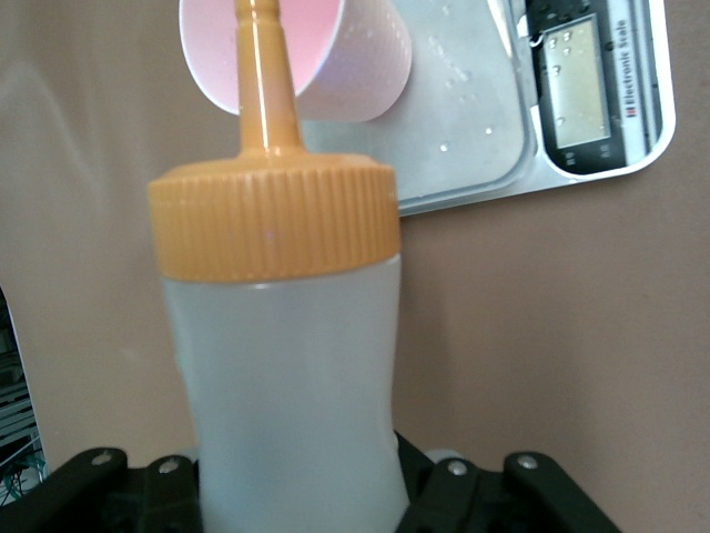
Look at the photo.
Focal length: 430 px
Is there a sauce bottle in this image? Return a boolean.
Answer:
True
